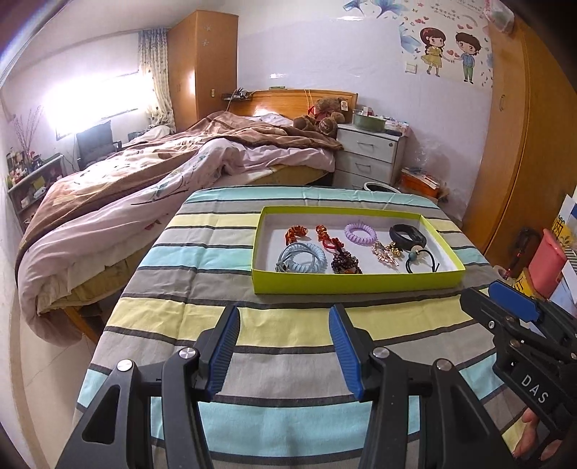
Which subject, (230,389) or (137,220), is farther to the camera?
(137,220)

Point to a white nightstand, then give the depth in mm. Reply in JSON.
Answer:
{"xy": [371, 158], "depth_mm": 1190}

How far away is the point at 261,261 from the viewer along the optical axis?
0.279 meters

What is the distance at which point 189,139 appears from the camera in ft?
4.815

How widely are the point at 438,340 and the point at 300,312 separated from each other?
16.0cm

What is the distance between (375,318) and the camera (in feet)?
0.711

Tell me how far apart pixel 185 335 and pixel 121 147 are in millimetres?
2518

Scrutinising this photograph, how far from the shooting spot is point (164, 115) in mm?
2038

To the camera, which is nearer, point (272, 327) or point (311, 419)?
point (311, 419)

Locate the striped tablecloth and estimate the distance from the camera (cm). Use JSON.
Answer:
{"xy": [252, 324], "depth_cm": 20.8}

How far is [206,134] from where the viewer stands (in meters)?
1.642

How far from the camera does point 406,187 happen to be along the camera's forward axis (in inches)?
52.25

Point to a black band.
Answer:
[407, 233]

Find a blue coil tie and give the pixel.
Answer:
[301,254]

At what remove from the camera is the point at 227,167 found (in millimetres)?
826

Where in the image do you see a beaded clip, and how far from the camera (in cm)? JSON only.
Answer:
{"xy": [346, 261], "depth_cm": 26.0}

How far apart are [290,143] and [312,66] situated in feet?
3.751

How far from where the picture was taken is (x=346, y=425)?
130mm

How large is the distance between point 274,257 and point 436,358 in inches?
9.05

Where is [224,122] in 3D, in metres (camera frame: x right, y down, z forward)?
(-0.559, -1.181, 1.708)

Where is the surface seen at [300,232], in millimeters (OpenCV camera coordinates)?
(22, -29, 322)

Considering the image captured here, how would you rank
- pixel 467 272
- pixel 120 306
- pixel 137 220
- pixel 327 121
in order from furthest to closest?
pixel 327 121 → pixel 137 220 → pixel 467 272 → pixel 120 306

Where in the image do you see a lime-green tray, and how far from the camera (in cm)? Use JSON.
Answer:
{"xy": [353, 283], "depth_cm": 22.9}
